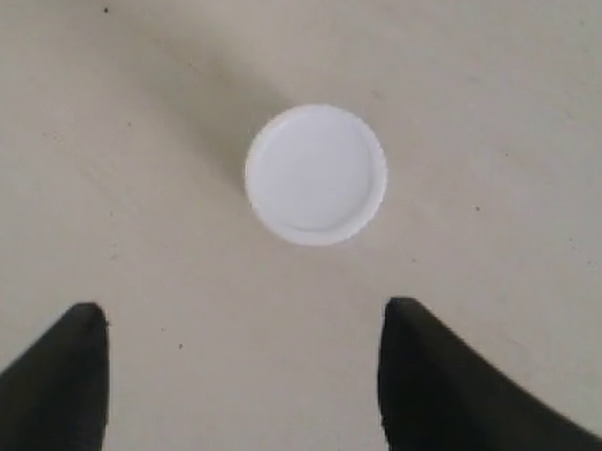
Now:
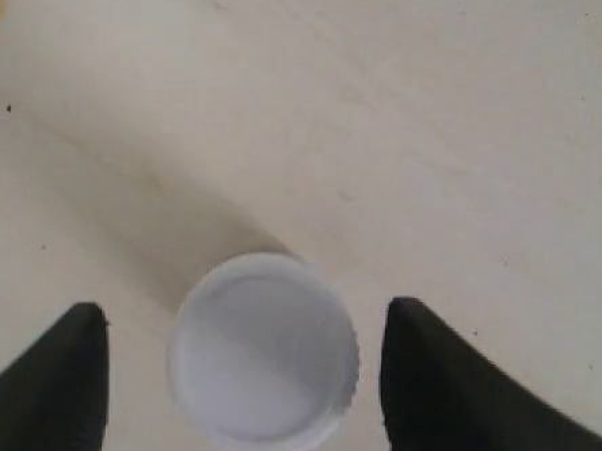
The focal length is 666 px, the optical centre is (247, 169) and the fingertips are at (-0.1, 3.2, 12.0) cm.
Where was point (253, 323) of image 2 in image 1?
[306, 151]
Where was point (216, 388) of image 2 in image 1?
[278, 194]
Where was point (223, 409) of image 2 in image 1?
[282, 209]
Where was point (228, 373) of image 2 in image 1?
[287, 184]
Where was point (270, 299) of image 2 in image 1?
[320, 134]
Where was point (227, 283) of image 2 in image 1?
[285, 127]
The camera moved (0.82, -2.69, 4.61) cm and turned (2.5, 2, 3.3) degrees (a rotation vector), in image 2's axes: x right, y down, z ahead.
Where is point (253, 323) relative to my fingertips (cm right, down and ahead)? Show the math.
Same point in image 1: (306, 151)
Lens distortion: small
Corrected for the turn = (306, 151) rotated by (-2.5, -2, -3.3) degrees = (282, 177)
Disparity in y = 177 - 323 = -146 px
Pixels from centre = 177 - 169 = 8 px
Depth = (focal length * move down - pixels from centre * move ahead) / disparity = (666 * (-2.69) - 8 * 4.61) / (-146) = (-1791.54 - 36.88) / (-146) = -1828.42 / (-146) = 12.5 cm
Right of the camera = (x - centre x) * depth / focal length = (253 - 247) * 12.5 / 666 = 0.1 cm
Down from the camera = (y - centre y) * depth / focal length = (323 - 169) * 12.5 / 666 = 2.9 cm
Offset = (right, down, depth) - fingertips = (0.1, 2.9, 12.5) - (-0.1, 3.2, 12.0) = (0.2, -0.3, 0.5) cm
Between the fingers? maybe
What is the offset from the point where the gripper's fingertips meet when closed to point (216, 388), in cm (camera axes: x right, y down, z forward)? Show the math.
Same point in image 1: (278, 194)
Lens distortion: small
Corrected for the turn = (278, 194) rotated by (-2.5, -2, -3.3) degrees = (257, 222)
Disparity in y = 222 - 388 = -166 px
Pixels from centre = 222 - 169 = 53 px
Depth = (focal length * move down - pixels from centre * move ahead) / disparity = (666 * (-2.69) - 53 * 4.61) / (-166) = (-1791.54 - 244.33) / (-166) = -2035.87 / (-166) = 12.3 cm
Right of the camera = (x - centre x) * depth / focal length = (216 - 247) * 12.3 / 666 = -0.6 cm
Down from the camera = (y - centre y) * depth / focal length = (388 - 169) * 12.3 / 666 = 4.0 cm
Offset = (right, down, depth) - fingertips = (-0.6, 4.0, 12.3) - (-0.1, 3.2, 12.0) = (-0.5, 0.8, 0.3) cm
Between the fingers? yes
